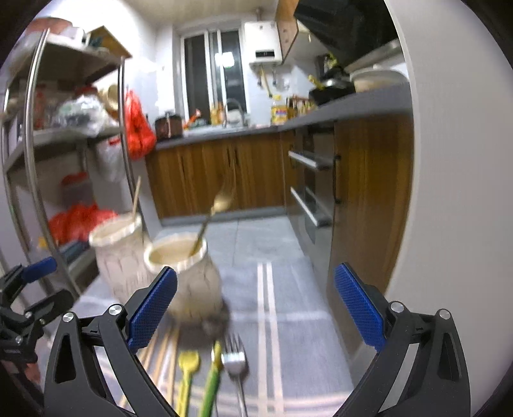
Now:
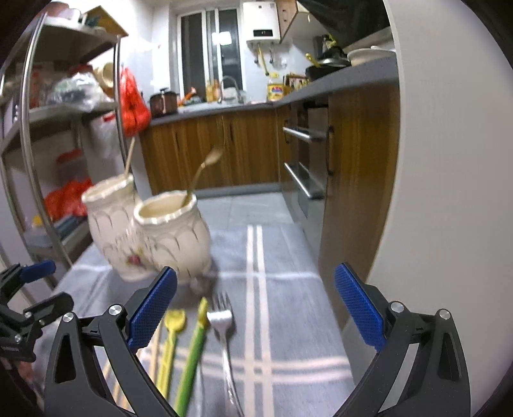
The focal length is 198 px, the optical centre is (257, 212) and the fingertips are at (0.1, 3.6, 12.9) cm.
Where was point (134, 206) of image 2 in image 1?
[144, 250]
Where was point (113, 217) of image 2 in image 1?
[123, 261]
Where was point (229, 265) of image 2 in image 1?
[240, 306]
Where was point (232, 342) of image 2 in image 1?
[246, 382]
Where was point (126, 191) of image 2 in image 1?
[134, 235]
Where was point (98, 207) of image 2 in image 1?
[107, 249]
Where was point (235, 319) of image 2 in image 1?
[248, 360]
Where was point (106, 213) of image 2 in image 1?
[116, 255]
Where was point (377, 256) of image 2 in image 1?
[391, 283]
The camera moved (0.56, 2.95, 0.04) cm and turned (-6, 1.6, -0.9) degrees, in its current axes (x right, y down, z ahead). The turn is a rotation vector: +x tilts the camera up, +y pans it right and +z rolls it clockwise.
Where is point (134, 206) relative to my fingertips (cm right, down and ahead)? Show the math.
Same point in image 1: (144, 250)
Lens distortion: too large to triangulate
Estimated depth ≈ 21.1 cm
Right of the camera ≈ -15.2 cm
Down from the camera ≈ -0.7 cm
From the fingertips = (right, down, depth) - fingertips = (-15.2, -0.7, 21.1) - (0.1, 3.6, 12.9) = (-15.3, -4.3, 8.2) cm
Between the fingers? no
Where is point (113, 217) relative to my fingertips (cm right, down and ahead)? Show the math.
Same point in image 1: (123, 261)
Lens distortion: too large to triangulate
Estimated depth ≈ 18.7 cm
Right of the camera ≈ -16.9 cm
Down from the camera ≈ 0.6 cm
From the fingertips = (right, down, depth) - fingertips = (-16.9, 0.6, 18.7) - (0.1, 3.6, 12.9) = (-17.0, -3.0, 5.8) cm
Between the fingers? no
